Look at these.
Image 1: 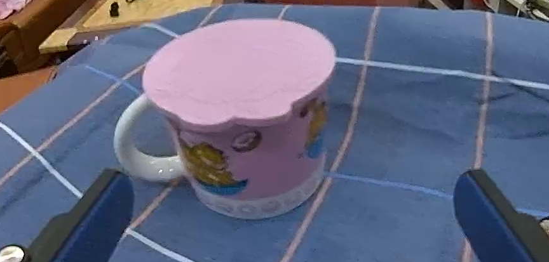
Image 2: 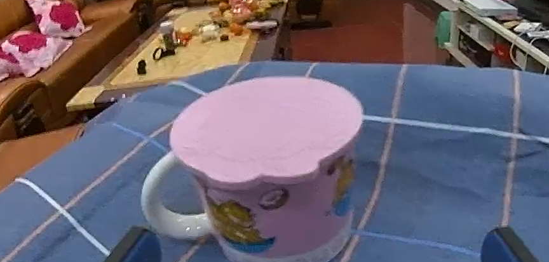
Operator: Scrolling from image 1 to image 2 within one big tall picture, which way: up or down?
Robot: up
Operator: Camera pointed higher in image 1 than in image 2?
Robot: no
